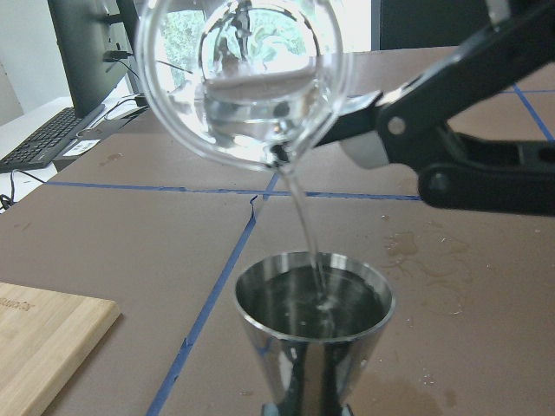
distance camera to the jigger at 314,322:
14 centimetres
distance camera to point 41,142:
110 centimetres
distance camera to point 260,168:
11 centimetres
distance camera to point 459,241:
44 centimetres
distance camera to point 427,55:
108 centimetres
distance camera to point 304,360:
11 centimetres
